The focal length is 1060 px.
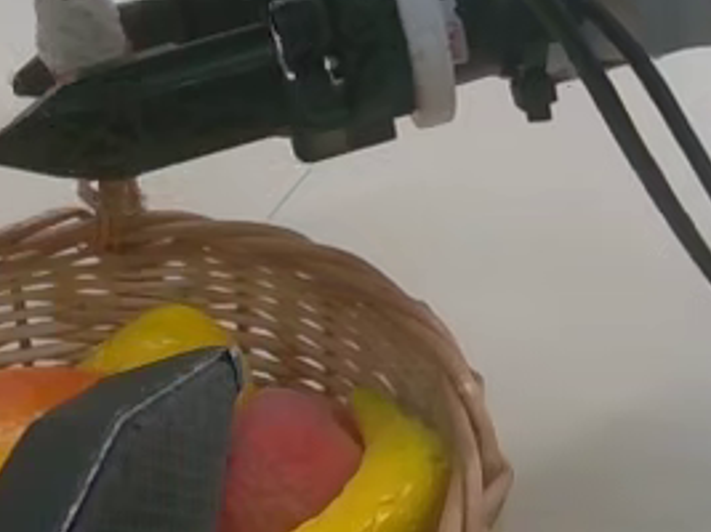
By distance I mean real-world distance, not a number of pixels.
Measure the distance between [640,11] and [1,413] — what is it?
7.19 inches

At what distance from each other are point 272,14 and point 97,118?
0.174ft

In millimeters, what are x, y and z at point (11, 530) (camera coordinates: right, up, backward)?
(-21, -17, -68)

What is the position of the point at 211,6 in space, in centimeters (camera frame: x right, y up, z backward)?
(-3.5, 6.5, -27.2)

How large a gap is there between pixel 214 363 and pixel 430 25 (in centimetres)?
16.1

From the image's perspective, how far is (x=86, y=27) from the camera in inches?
10.18

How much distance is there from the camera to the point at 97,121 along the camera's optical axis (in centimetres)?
26.5

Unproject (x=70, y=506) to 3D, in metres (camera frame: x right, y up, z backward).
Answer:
(-0.018, -0.015, -0.069)

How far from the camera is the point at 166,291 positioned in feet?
1.05

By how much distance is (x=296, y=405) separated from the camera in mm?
289

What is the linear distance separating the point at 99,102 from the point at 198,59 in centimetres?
2.7

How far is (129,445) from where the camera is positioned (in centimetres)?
7.8

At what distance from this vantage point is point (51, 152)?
0.901 feet

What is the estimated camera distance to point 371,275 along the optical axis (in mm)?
293

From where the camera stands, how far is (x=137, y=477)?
3.09 inches

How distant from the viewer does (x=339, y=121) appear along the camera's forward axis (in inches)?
10.17

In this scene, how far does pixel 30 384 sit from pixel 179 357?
189 mm
